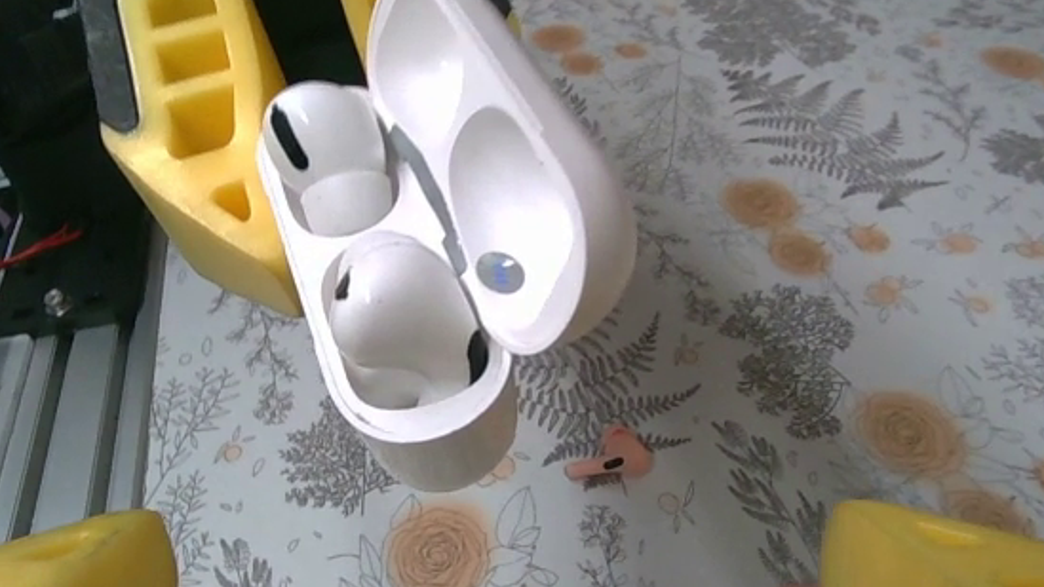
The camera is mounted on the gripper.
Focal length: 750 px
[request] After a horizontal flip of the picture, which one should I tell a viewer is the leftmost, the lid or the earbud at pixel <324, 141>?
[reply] The lid
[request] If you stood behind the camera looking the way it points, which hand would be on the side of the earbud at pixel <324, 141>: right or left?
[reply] Left
